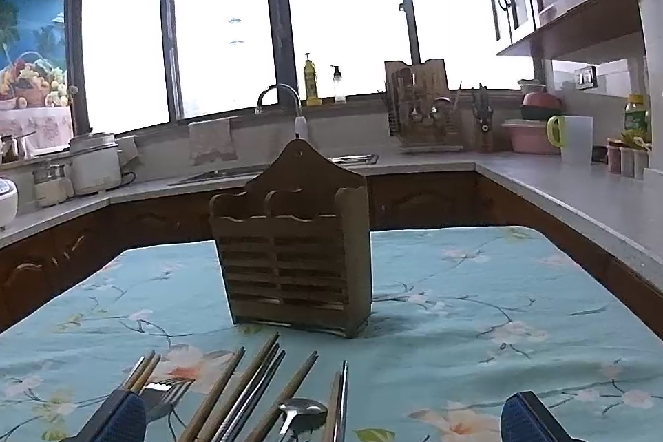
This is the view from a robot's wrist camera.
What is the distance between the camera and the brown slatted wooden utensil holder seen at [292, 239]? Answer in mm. 391
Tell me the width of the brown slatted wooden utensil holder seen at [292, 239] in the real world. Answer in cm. 15.7
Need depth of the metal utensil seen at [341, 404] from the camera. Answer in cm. 29.8
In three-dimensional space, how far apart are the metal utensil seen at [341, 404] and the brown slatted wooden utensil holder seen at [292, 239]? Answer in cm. 16.2
